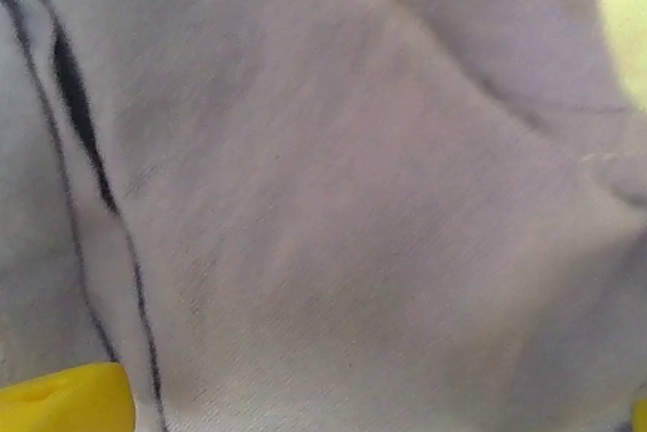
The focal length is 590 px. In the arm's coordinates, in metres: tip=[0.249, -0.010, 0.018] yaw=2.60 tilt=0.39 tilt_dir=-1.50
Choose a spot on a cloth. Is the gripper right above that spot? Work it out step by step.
Cloth: at (388, 255)
Going straight down, the gripper lands at: (385, 393)
Error right in the image ≈ 0.000 m
Error up in the image ≈ 0.023 m
Image right, in the arm's axes = (cos(yaw), sin(yaw)) = (cos(2.60), sin(2.60)) = (-0.857, 0.516)
Image up, in the arm's axes = (-sin(yaw), cos(yaw)) = (-0.516, -0.857)
Move = error right × image right + error up × image up = 0.000 × (-0.857, 0.516) + 0.023 × (-0.516, -0.857) = (-0.012, -0.020) m
Goal = tip + move = (0.249, -0.010) + (-0.012, -0.020) = (0.237, -0.030) m
Distance to move = √((-0.012)² + (-0.020)²) = 0.023 m
Lined up (within 0.02 m)? 0.023 ≥ 0.02, so no
